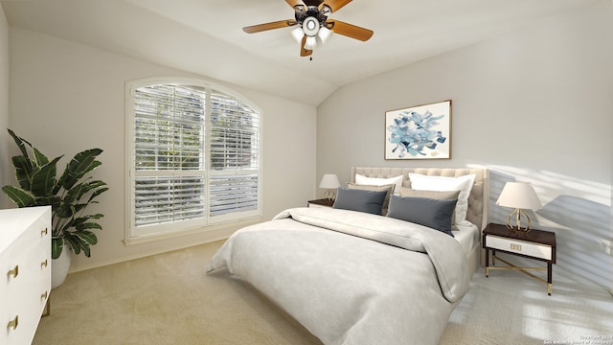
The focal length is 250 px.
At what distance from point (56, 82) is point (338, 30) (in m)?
2.95

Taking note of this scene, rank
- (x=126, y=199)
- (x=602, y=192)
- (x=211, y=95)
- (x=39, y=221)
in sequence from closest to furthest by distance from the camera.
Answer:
(x=39, y=221) < (x=602, y=192) < (x=126, y=199) < (x=211, y=95)

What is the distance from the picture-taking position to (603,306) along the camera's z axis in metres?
2.07

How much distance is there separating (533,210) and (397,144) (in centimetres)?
176

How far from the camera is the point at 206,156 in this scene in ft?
11.9

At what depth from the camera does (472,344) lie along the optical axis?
5.35ft

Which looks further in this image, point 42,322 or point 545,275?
point 545,275

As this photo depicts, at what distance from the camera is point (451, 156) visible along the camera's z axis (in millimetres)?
3270

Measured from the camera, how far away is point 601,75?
7.69 feet

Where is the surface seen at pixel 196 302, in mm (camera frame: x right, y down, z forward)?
(-948, 1122, 2129)

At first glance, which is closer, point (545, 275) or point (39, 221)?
point (39, 221)

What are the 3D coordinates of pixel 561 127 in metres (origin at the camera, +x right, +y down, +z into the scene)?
(2.62, -0.46, 2.53)

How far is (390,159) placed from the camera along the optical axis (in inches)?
152

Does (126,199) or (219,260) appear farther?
(126,199)

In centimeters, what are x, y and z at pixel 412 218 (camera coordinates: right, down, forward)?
(106, 45, 246)

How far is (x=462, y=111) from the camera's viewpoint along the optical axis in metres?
3.18

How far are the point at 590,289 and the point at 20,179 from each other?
526 centimetres

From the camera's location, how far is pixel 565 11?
2.49m

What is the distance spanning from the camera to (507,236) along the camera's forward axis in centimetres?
244

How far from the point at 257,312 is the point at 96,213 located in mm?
2248

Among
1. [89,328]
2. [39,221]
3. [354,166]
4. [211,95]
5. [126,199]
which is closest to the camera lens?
[39,221]

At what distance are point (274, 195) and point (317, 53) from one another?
8.04ft

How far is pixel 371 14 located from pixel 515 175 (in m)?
2.41
